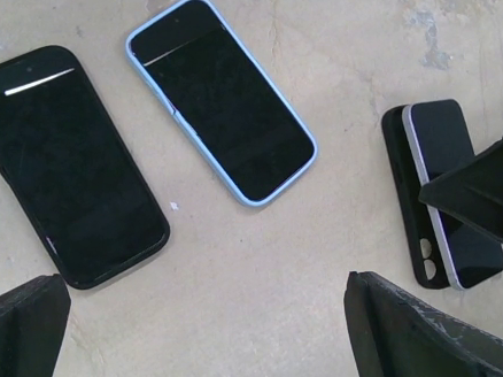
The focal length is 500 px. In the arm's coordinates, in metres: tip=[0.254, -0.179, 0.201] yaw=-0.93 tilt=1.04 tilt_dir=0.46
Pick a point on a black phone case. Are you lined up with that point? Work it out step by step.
Black phone case: at (153, 249)
Spot straight below the gripper: (135, 286)
Offset right in the image ≈ 0.009 m
Offset up in the image ≈ 0.023 m
Image right, in the arm's axes = (cos(yaw), sin(yaw)) = (cos(-0.93), sin(-0.93)) = (0.598, -0.802)
Image up, in the arm's axes = (-sin(yaw), cos(yaw)) = (0.802, 0.598)
Move = offset right * image right + offset up * image up = 0.009 * (0.598, -0.802) + 0.023 * (0.802, 0.598) = (0.024, 0.007) m
Goal = tip + move = (0.254, -0.179) + (0.024, 0.007) = (0.278, -0.172) m
Length of the move = sqrt(0.024^2 + 0.007^2) = 0.025 m
Lined up (within 0.02 m)? 0.025 >= 0.02, so no
